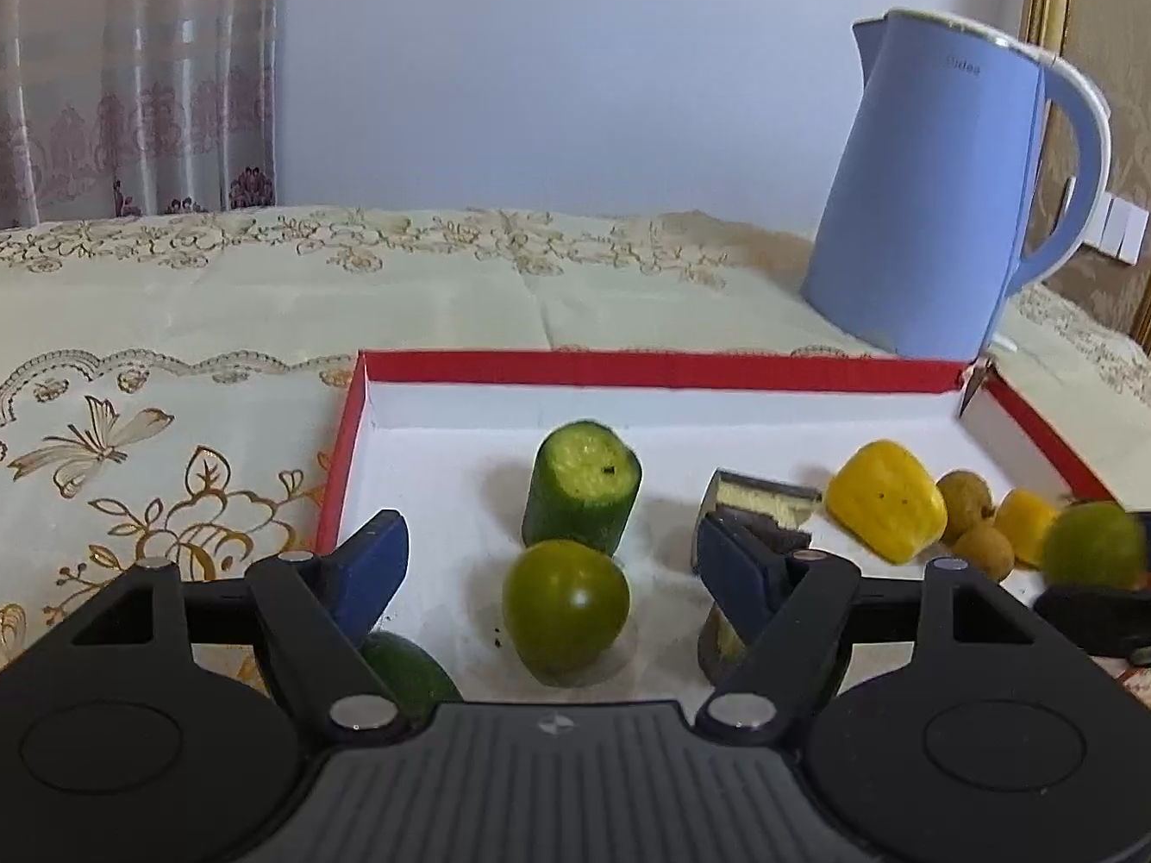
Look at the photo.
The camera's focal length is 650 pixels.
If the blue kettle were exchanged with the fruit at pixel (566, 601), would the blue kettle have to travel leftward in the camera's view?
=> yes
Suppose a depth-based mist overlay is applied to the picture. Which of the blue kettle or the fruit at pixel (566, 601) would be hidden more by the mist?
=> the blue kettle
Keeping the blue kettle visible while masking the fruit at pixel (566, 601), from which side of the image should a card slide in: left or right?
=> left
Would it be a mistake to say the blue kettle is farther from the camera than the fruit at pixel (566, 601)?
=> no
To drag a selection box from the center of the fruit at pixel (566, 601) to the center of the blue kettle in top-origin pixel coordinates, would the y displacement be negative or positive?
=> negative
